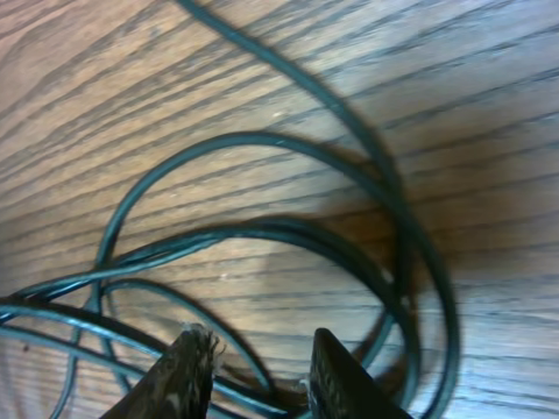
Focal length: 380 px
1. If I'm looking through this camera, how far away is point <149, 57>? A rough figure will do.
13 centimeters
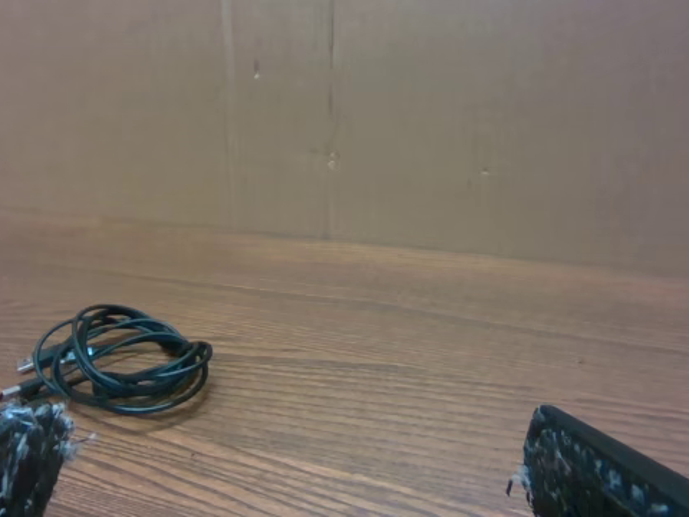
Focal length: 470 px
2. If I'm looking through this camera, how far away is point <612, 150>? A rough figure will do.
54 centimeters
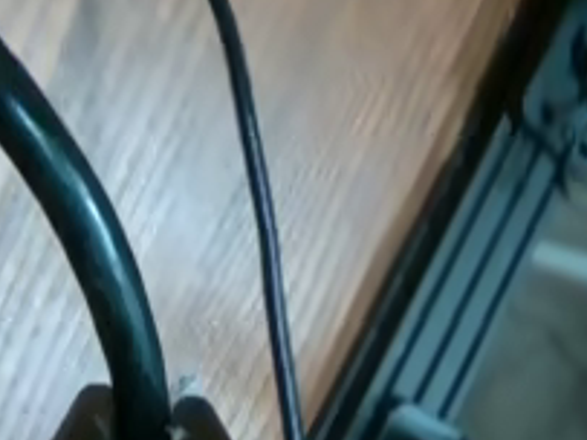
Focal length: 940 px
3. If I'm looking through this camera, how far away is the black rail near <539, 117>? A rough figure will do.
43 centimeters
